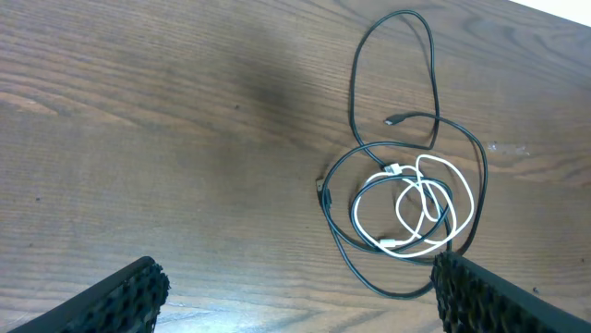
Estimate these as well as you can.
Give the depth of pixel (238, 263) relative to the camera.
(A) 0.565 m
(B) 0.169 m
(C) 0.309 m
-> C
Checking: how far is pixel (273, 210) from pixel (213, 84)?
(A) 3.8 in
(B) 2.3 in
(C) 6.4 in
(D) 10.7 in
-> C
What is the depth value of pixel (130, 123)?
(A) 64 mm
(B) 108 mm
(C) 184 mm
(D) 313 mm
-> D
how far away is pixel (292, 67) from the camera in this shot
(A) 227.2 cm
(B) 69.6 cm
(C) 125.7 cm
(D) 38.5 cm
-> D
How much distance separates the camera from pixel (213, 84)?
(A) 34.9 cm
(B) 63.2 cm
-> A
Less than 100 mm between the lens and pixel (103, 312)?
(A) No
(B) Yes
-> B
